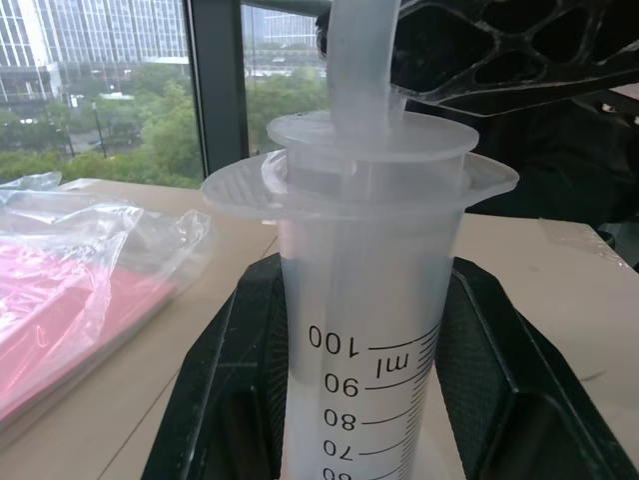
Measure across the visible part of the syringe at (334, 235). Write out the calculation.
Real span ≈ 5.3 cm
Edges: (202, 188), (450, 278)
Span in pixels = √((450 − 202)² + (278 − 188)²) = 264 px
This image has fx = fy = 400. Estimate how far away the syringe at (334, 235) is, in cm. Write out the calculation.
Depth = focal length × real span ÷ span in pixels = 400 × 5.3 ÷ 264 = 8.0 cm
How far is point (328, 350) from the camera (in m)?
0.08
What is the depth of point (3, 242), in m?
0.34
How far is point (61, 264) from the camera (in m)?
0.30
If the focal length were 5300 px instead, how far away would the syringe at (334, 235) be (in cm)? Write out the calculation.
Depth = focal length × real span ÷ span in pixels = 5300 × 5.3 ÷ 264 = 106.4 cm
